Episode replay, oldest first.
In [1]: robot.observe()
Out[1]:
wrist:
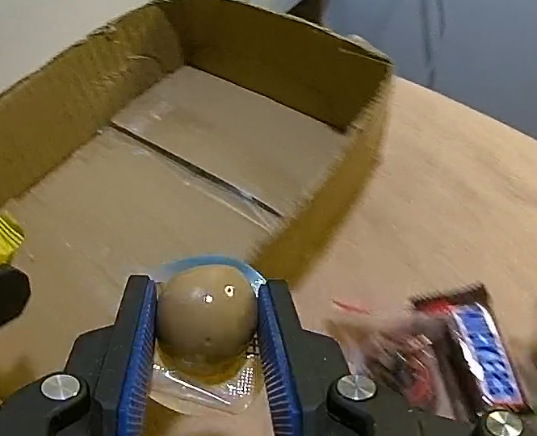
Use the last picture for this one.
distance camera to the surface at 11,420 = 0.066 meters
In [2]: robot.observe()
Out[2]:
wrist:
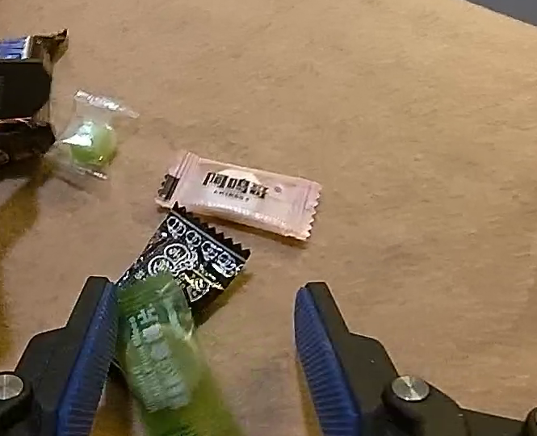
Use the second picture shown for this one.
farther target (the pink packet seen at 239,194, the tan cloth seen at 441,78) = the tan cloth
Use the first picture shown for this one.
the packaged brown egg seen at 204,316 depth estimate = 0.112 meters
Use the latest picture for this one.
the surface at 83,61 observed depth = 0.191 meters
